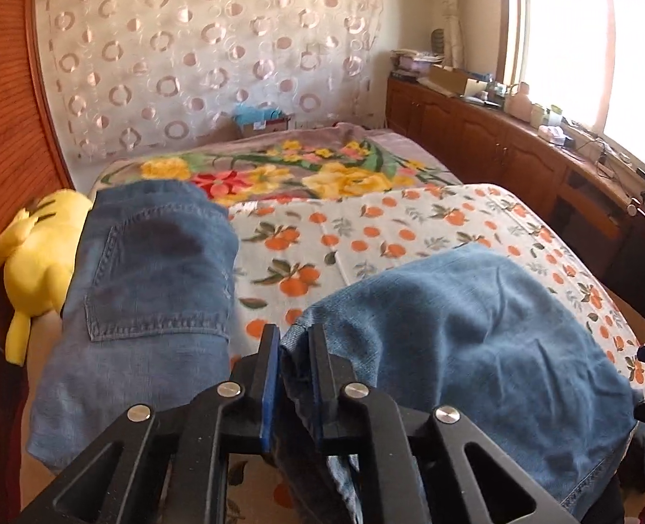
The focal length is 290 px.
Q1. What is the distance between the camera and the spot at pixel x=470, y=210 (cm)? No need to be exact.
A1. 37 centimetres

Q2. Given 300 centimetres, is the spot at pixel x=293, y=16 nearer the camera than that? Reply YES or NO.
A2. YES

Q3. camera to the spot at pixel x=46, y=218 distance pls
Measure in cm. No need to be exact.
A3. 42 centimetres

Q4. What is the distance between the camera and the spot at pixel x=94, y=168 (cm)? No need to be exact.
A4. 140 centimetres

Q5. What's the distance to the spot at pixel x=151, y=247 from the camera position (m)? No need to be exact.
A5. 0.21 metres

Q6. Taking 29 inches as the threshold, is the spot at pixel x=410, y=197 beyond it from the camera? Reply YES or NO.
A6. NO

